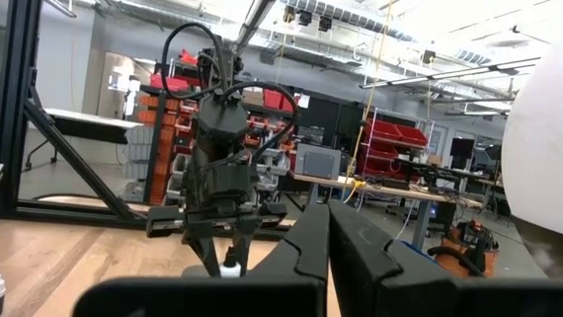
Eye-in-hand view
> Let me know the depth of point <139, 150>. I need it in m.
The photo places point <139, 150> at a depth of 2.57 m.
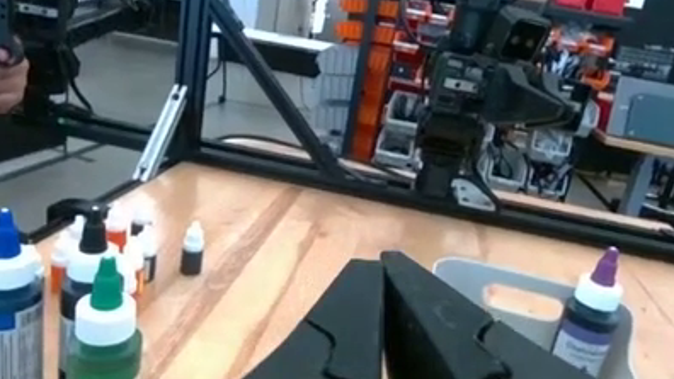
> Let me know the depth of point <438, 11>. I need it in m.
The photo places point <438, 11> at a depth of 2.22 m.
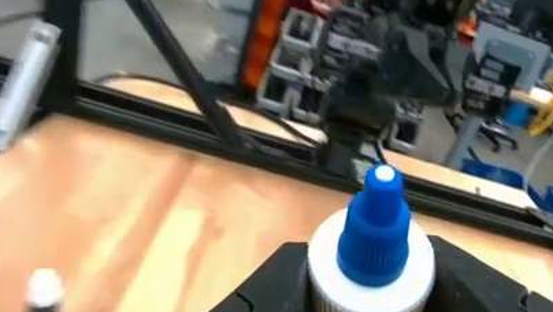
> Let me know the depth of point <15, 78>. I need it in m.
The photo places point <15, 78> at a depth of 0.51 m.
